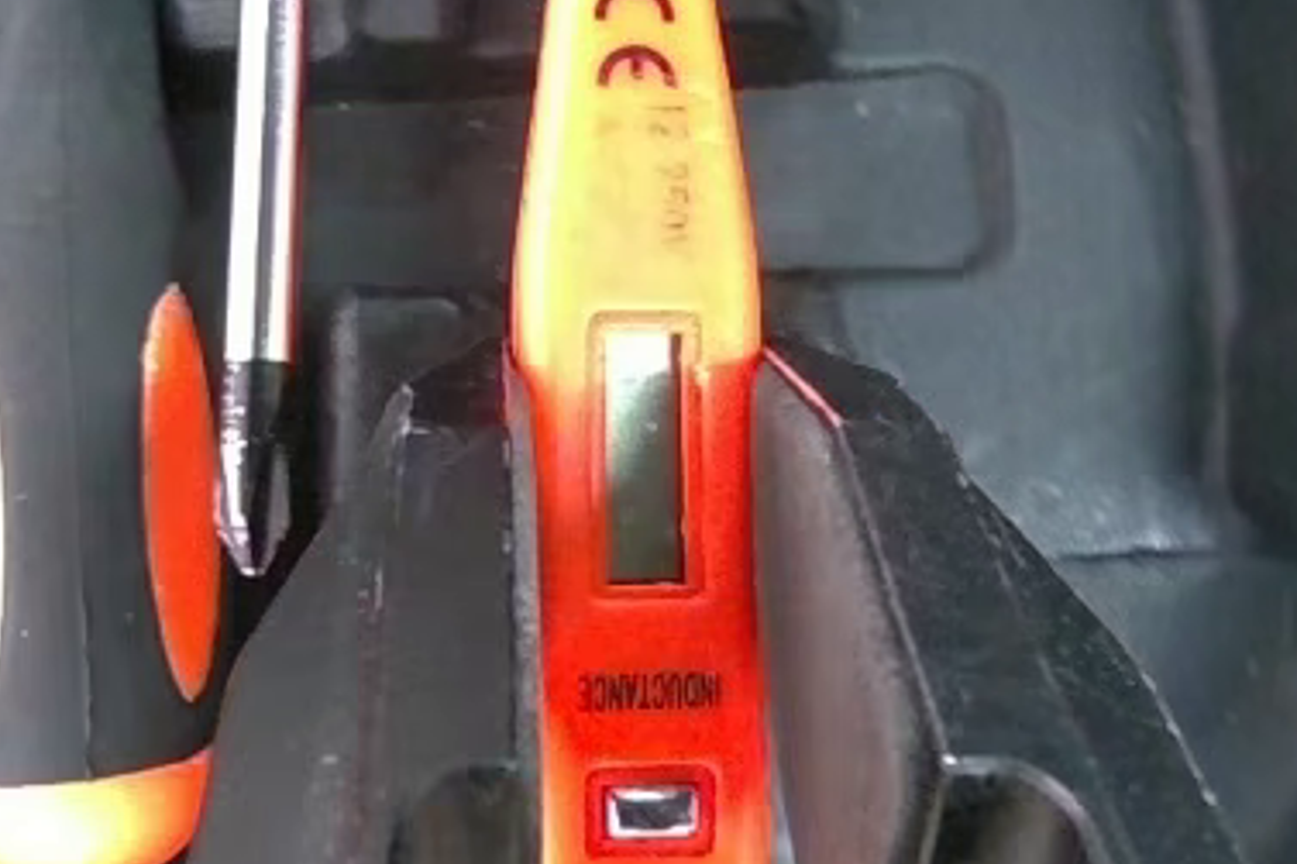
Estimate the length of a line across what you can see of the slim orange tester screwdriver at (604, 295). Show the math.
True size ≈ 1.6 cm
Endpoints: (513, 297), (757, 292)
Apparent size = √((757 − 513)² + (297 − 292)²) = 244 px
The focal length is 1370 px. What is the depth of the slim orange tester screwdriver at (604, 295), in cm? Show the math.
Distance = focal length × true size ÷ apparent size = 1370 × 1.6 ÷ 244 = 9.0 cm
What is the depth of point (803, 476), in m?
0.08
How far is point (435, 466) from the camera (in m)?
0.08
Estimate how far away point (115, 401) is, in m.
0.10
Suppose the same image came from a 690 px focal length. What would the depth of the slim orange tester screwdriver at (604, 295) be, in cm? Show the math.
Distance = focal length × true size ÷ apparent size = 690 × 1.6 ÷ 244 = 4.5 cm
